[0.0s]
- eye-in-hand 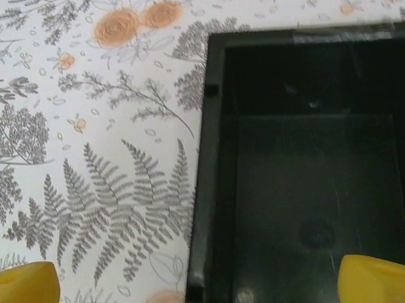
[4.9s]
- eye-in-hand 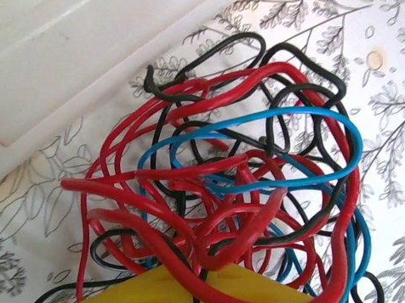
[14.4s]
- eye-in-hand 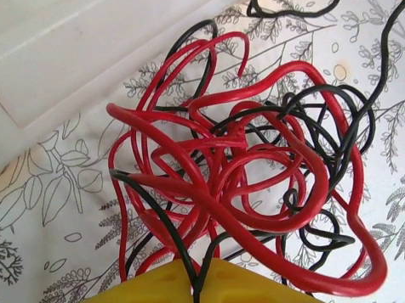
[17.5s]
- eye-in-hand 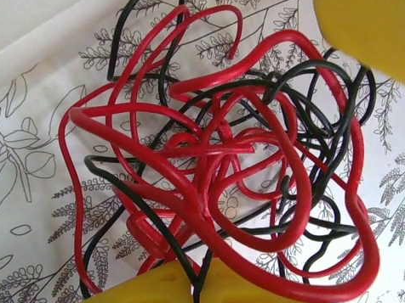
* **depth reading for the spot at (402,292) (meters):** 0.167
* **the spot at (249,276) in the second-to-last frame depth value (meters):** 0.078
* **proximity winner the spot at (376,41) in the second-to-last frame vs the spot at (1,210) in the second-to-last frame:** spot at (1,210) in the second-to-last frame
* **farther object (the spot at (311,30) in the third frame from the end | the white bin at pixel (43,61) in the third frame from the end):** spot at (311,30) in the third frame from the end
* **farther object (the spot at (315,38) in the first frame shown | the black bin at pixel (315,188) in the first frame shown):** black bin at pixel (315,188) in the first frame shown
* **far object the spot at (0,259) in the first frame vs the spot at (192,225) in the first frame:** spot at (0,259) in the first frame
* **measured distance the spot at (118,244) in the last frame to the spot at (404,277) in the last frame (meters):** 0.146
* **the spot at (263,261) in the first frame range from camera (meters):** 0.198
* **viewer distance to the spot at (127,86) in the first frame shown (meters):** 0.262
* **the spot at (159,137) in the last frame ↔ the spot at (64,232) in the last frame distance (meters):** 0.045
